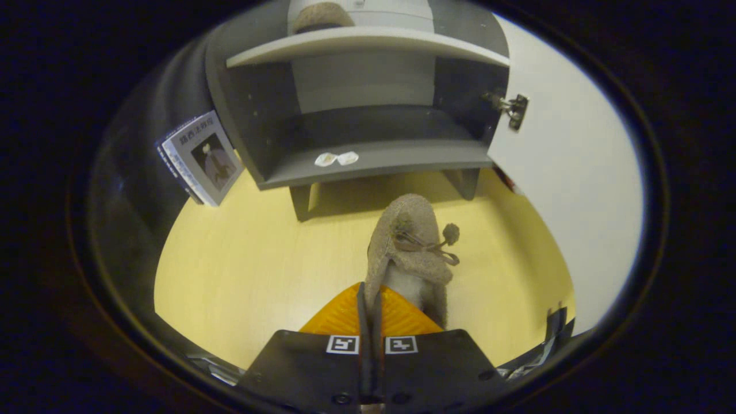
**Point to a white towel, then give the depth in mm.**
Can't see any white towel.

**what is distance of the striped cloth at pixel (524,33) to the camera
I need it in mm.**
Not in view.

**Find the distance between the point at (278,246) and the open cabinet at pixel (368,160). I need it in mm.**
Approx. 209 millimetres.

